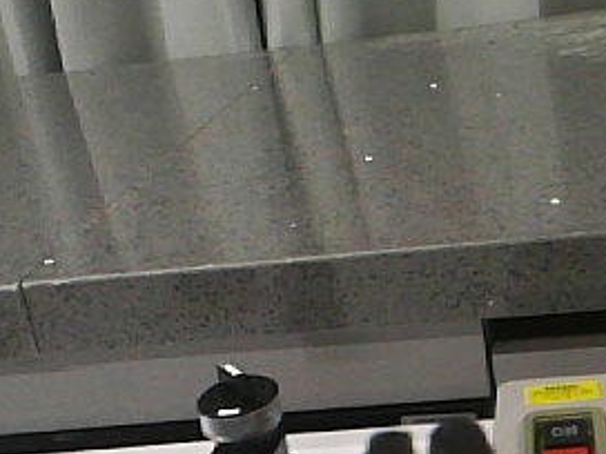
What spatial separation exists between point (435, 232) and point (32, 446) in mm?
244

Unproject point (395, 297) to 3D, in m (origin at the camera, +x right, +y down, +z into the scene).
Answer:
(0.044, 0.033, 0.519)

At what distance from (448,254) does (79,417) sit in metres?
0.22

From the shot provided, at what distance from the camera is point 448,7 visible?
1138 mm

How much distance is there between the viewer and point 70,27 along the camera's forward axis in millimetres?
1182

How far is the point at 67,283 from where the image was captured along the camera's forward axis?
55.0cm

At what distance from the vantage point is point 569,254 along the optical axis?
19.46 inches

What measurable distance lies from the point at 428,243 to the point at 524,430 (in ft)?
0.39

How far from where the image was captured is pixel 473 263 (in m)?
0.51

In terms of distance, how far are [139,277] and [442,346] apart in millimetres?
151

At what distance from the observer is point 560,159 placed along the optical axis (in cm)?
61.3

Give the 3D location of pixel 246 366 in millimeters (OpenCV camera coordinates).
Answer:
(-28, 70, 556)

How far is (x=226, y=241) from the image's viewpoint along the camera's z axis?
568mm

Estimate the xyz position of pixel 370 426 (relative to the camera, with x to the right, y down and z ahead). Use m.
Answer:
(0.035, 0.102, 0.561)

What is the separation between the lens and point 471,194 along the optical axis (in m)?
0.58

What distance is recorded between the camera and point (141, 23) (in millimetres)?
1200

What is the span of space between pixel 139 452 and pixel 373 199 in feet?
0.59
